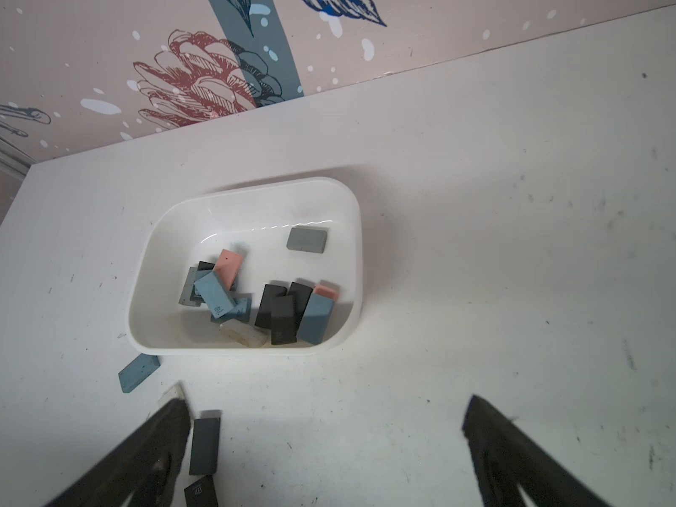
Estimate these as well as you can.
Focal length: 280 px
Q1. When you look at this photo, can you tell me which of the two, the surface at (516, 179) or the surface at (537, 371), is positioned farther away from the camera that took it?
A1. The surface at (516, 179)

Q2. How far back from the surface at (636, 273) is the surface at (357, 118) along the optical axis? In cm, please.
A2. 14.3cm

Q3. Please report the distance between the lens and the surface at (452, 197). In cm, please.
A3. 32.6cm

